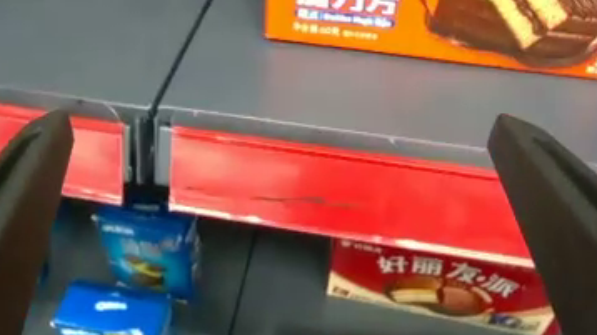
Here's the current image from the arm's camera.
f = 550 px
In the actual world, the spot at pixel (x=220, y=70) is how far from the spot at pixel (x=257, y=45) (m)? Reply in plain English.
The distance separating the spot at pixel (x=220, y=70) and the spot at pixel (x=257, y=45) is roughly 0.030 meters.
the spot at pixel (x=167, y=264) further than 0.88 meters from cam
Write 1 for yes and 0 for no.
0
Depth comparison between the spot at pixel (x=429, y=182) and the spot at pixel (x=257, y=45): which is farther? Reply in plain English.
Comparing how far the spot at pixel (x=429, y=182) and the spot at pixel (x=257, y=45) are from the camera, the farther is the spot at pixel (x=257, y=45).
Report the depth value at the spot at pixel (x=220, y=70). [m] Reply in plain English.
Looking through the camera, the spot at pixel (x=220, y=70) is about 0.269 meters away.
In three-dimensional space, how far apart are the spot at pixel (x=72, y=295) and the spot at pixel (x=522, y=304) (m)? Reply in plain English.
Straight-line distance, the spot at pixel (x=72, y=295) to the spot at pixel (x=522, y=304): 0.463 meters.
